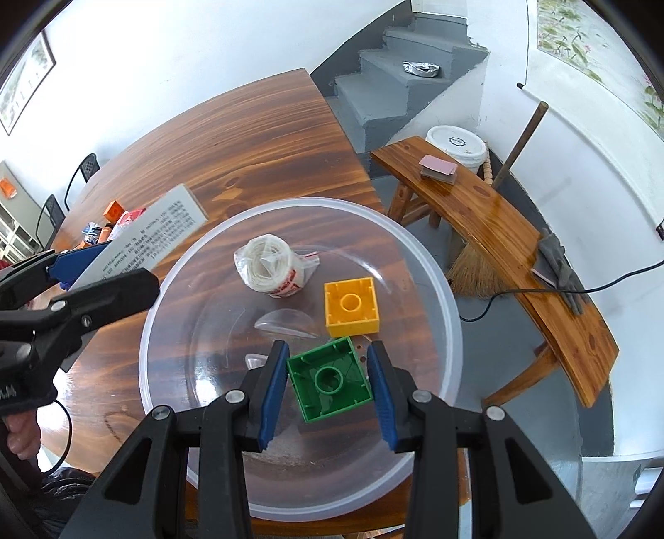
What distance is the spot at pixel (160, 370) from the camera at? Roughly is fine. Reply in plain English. I'd say 0.16m.
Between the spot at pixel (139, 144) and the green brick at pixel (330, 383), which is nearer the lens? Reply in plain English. The green brick at pixel (330, 383) is the nearer one.
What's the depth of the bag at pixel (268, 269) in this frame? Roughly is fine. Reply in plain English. 0.16m.
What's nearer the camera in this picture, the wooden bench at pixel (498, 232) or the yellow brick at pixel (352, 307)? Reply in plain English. Pretty sure it's the yellow brick.
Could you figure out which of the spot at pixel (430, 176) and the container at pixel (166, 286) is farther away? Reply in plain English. Farther: the spot at pixel (430, 176)
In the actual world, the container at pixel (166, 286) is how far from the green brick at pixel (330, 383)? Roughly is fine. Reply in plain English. Looks like 0.16m.
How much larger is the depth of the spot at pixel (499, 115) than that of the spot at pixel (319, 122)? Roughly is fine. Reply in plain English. 0.46m behind.
